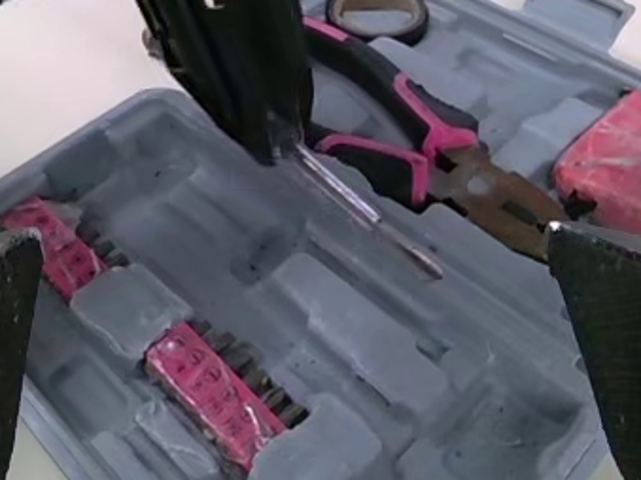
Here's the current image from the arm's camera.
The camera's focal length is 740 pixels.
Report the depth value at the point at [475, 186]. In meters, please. 0.26 meters.
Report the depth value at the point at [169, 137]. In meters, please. 0.28 meters.
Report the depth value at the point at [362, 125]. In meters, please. 0.28 meters.
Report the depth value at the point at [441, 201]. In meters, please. 0.26 meters.
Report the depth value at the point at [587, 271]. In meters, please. 0.10 meters.
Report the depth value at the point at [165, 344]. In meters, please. 0.22 meters.
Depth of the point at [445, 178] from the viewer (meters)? 0.27 meters.
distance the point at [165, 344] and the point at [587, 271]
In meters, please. 0.15 meters.
